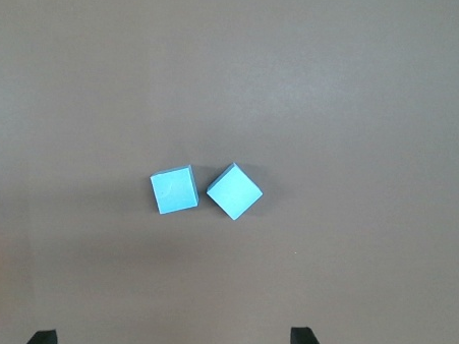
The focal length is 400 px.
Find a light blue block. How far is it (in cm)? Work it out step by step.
Pixel: (233, 190)
Opposite edges: (219, 176), (250, 207)
Apparent size = √((250 − 219)² + (207 − 176)²) = 44 px
True size ≈ 6.7 cm
Depth = focal length × true size / apparent size = 400 × 6.7 / 44 = 60.9 cm
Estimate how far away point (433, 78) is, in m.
0.602
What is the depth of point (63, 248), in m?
0.686
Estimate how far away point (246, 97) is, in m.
0.624
